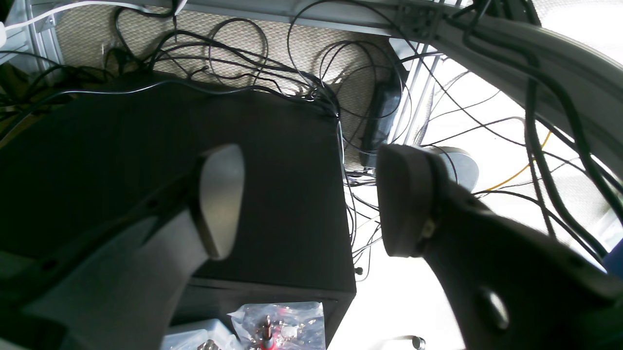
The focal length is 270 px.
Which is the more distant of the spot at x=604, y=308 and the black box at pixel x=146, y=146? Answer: The black box at pixel x=146, y=146
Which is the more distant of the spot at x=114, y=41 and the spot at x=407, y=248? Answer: The spot at x=114, y=41
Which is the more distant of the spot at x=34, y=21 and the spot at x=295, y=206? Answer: The spot at x=34, y=21
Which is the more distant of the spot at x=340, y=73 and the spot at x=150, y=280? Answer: The spot at x=340, y=73
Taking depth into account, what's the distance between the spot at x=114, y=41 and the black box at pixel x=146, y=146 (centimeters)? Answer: 38.5 centimeters
